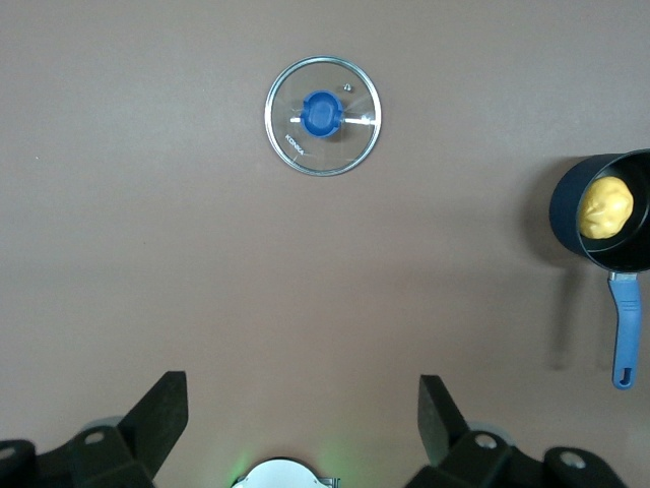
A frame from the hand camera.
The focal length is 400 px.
The lid at (x=325, y=115) is located 43.5 centimetres from the end effector's fingertips.
